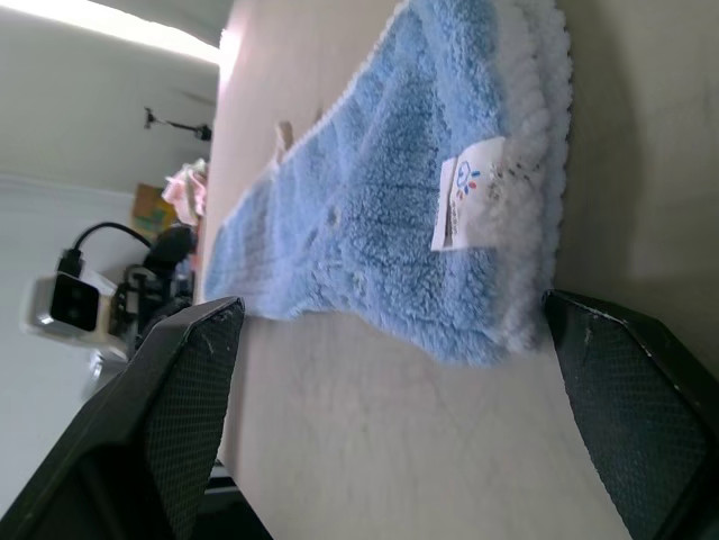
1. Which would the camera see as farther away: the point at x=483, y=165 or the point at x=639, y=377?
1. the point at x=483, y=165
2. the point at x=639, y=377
1
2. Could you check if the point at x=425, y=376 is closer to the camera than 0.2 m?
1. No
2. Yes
2
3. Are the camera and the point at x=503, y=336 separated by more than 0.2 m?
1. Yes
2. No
2
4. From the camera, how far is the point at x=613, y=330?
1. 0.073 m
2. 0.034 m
1
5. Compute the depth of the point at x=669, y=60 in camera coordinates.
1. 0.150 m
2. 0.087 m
2
